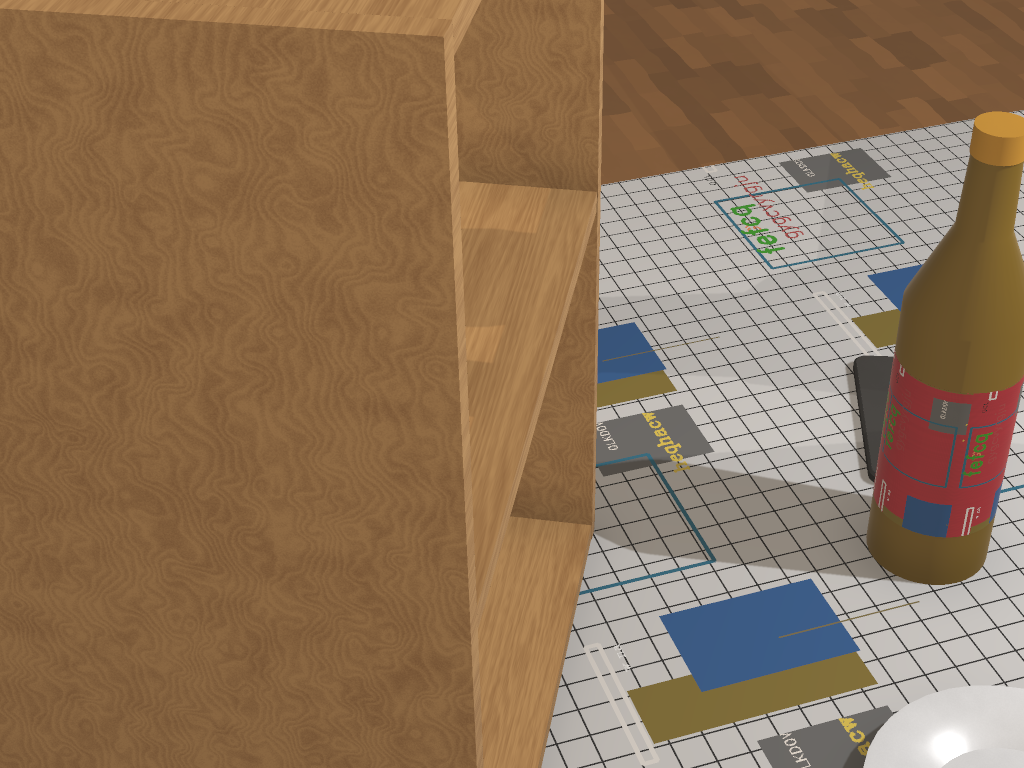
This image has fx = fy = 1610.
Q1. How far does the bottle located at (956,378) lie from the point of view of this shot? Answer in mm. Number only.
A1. 912

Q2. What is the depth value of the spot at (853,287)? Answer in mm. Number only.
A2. 1279

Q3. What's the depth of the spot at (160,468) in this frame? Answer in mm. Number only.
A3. 597

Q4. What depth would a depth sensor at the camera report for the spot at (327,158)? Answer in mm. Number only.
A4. 504

